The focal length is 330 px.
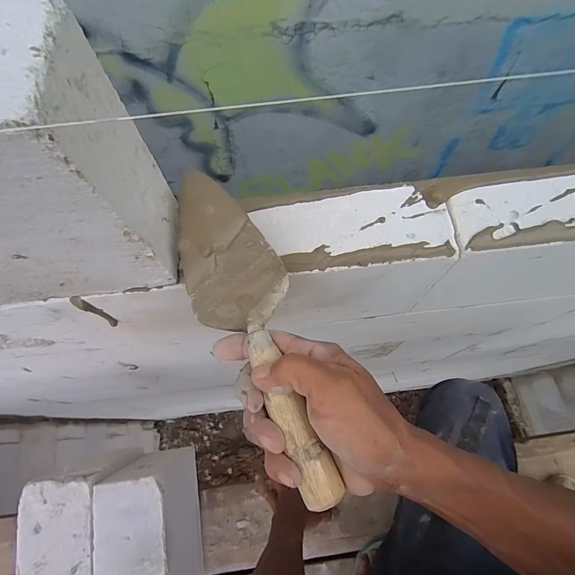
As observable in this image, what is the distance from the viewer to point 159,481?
0.497 metres

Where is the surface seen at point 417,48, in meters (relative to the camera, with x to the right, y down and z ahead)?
(0.364, -0.666, 0.944)

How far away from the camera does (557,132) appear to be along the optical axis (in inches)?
51.70

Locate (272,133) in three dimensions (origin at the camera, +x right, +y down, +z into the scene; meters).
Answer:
(-0.046, -0.510, 1.127)

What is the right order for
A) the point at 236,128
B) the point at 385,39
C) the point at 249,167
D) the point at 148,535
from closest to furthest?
the point at 148,535, the point at 385,39, the point at 236,128, the point at 249,167

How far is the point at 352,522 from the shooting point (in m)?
0.654

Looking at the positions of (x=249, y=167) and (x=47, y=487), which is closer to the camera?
(x=47, y=487)

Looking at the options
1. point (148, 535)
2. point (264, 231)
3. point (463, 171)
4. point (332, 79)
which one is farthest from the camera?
point (463, 171)

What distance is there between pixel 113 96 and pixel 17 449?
148.5 cm

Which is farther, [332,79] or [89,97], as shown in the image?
[332,79]

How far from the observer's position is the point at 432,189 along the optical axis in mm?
368

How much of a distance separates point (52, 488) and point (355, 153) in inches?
48.71

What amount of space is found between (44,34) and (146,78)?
0.898 meters

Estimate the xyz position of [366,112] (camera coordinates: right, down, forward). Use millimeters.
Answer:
(264, -577, 1118)

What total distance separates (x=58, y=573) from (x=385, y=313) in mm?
598

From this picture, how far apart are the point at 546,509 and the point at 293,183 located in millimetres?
1207

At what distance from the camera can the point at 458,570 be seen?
40.6cm

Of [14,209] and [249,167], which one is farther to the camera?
[249,167]

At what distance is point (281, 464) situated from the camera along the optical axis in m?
0.226

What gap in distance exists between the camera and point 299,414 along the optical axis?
23.2 centimetres

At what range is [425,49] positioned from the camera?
0.949 m

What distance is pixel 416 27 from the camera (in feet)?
2.950

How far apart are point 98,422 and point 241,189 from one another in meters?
1.443
